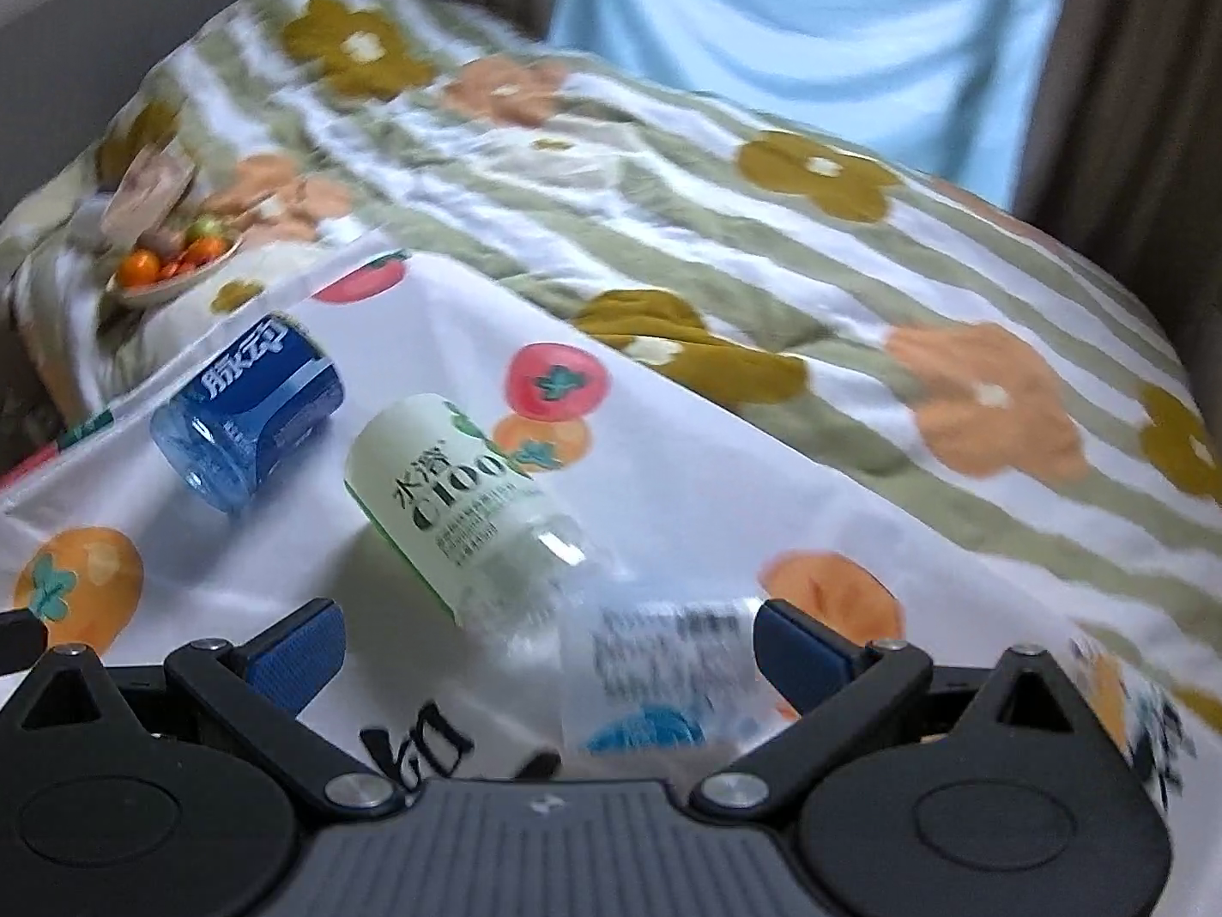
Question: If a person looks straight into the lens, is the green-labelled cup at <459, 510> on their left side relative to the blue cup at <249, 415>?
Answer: yes

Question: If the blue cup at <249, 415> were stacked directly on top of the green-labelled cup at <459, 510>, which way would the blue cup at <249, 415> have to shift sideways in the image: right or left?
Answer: right

